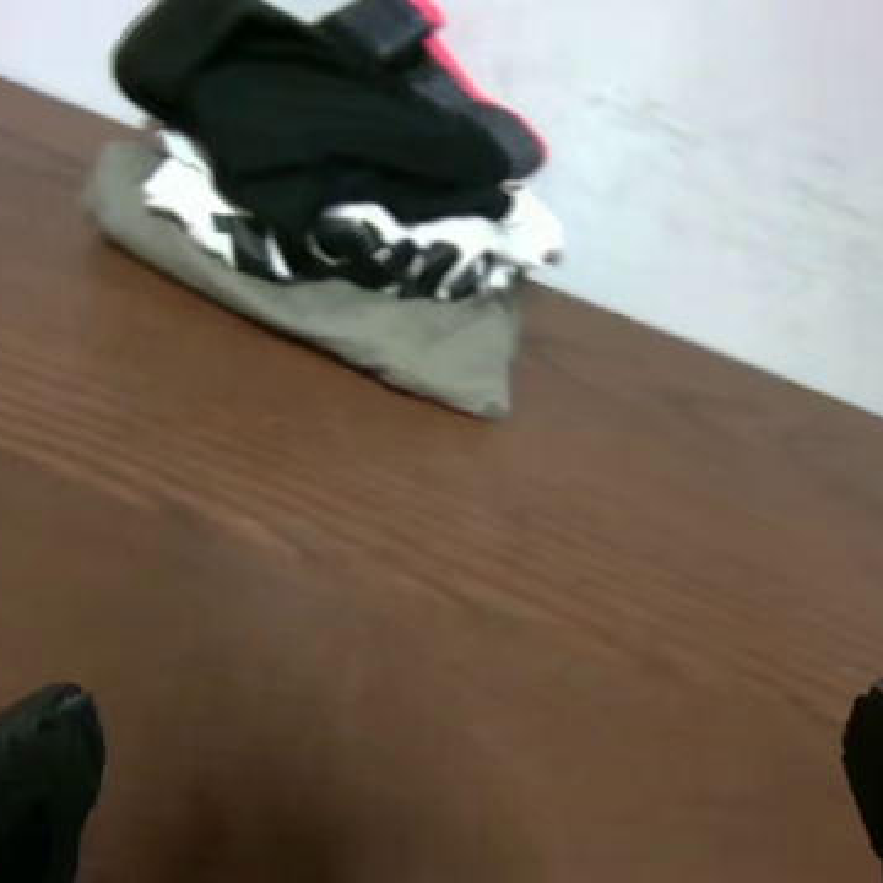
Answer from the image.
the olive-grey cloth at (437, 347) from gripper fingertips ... 36.4 centimetres.
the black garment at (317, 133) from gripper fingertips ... 38.4 centimetres.
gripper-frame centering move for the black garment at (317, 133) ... Left: 8.4 centimetres; up: 3.4 centimetres.
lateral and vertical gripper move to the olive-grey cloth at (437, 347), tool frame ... Left: 2.3 centimetres; down: 7.7 centimetres.
